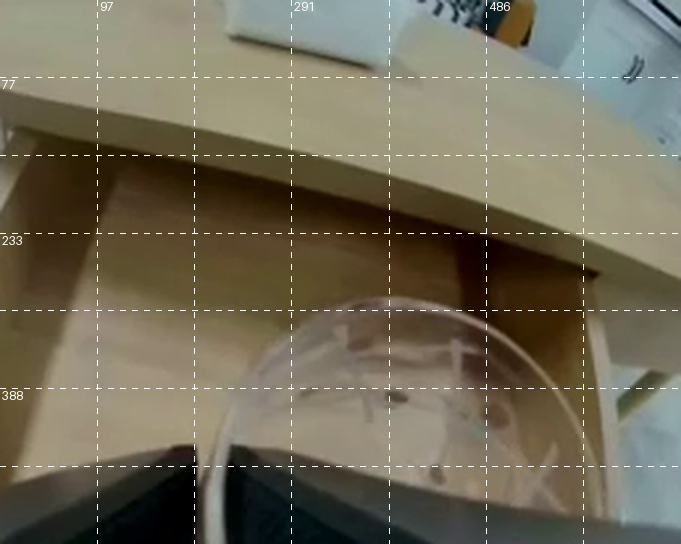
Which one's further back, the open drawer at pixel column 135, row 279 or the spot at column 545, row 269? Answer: The spot at column 545, row 269.
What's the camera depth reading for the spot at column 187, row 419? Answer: Roughly 7.2 inches.
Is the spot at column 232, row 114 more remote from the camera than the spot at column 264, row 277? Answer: No.
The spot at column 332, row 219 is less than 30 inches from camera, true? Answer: Yes.
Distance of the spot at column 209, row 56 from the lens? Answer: Roughly 6.9 inches.
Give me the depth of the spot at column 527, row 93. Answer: Roughly 14.7 inches.
